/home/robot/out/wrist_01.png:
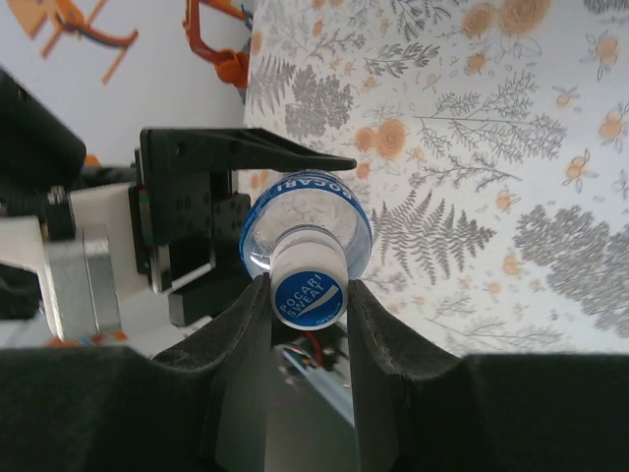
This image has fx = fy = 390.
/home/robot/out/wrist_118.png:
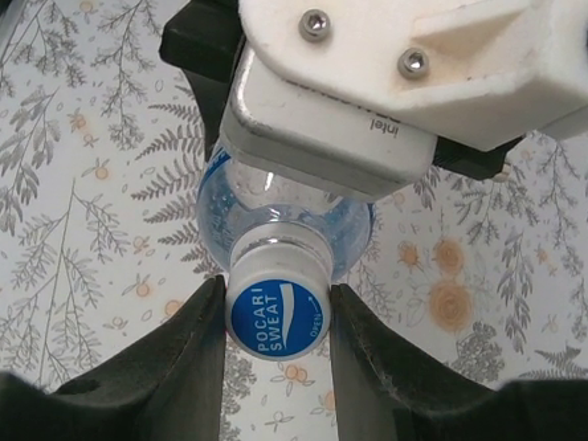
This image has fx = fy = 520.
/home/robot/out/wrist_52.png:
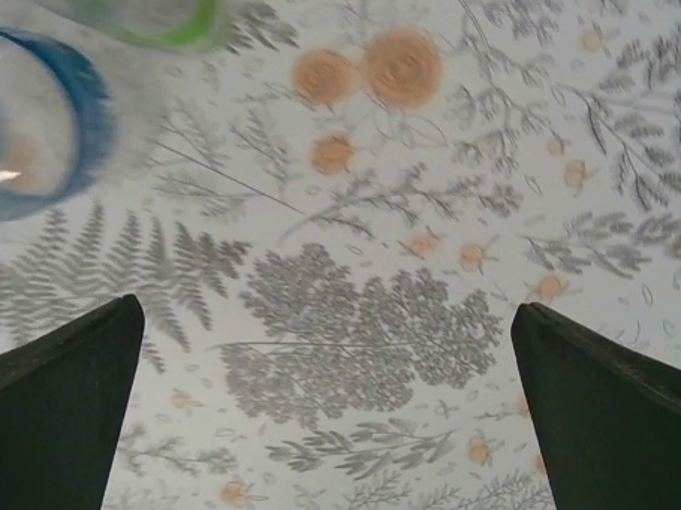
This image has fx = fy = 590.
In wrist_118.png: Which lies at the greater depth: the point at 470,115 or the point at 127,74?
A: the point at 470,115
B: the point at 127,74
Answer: B
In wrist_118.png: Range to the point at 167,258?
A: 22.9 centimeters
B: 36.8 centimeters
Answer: B
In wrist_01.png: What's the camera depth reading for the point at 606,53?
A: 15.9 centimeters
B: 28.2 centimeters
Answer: B
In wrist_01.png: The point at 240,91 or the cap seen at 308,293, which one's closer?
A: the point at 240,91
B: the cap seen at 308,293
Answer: B
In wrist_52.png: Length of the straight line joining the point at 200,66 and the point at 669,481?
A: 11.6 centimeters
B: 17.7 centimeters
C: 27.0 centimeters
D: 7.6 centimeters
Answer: C
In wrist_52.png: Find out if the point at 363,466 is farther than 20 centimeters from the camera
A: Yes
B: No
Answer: A
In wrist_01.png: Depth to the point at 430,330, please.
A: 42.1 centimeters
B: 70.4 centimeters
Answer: A
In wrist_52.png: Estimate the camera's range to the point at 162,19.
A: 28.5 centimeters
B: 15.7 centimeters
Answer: A
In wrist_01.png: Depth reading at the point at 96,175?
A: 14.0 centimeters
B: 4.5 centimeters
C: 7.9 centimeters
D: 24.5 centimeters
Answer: D
